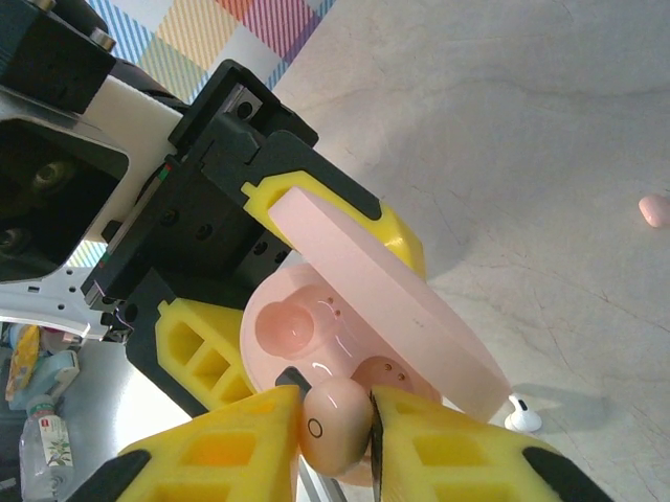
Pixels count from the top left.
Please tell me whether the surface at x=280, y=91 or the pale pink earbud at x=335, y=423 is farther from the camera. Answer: Looks like the surface at x=280, y=91.
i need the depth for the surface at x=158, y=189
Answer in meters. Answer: Approximately 0.128 m.
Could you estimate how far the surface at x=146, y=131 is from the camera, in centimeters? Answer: 12.4 cm from the camera.
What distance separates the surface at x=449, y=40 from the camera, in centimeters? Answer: 42.5 cm from the camera.
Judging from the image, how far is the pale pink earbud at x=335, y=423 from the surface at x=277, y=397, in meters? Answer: Close to 0.012 m.
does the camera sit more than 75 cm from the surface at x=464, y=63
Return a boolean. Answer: false
